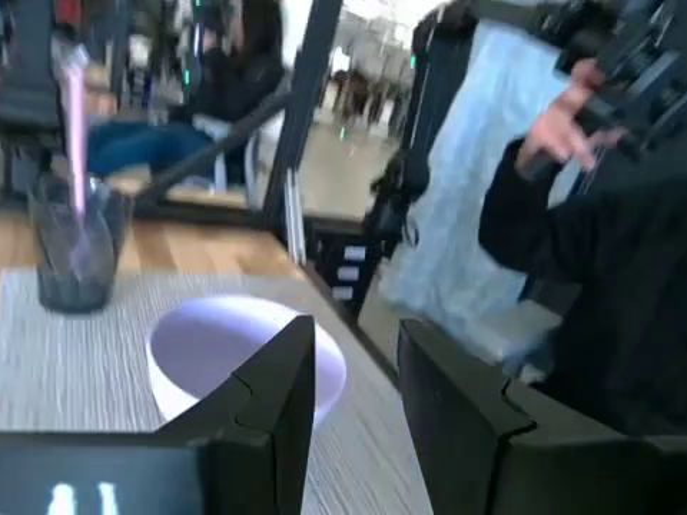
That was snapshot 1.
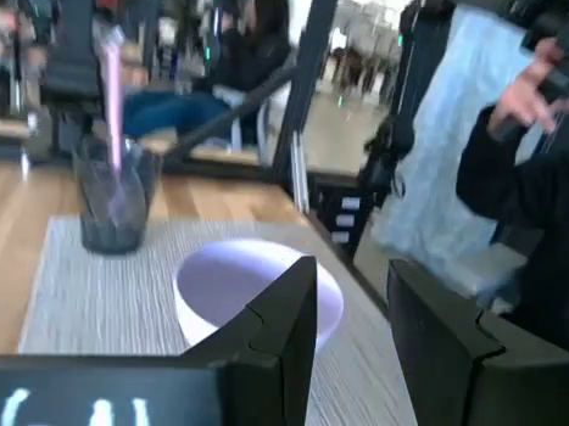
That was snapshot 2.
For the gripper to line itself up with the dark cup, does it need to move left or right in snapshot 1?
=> Left
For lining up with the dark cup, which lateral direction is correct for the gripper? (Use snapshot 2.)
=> Left
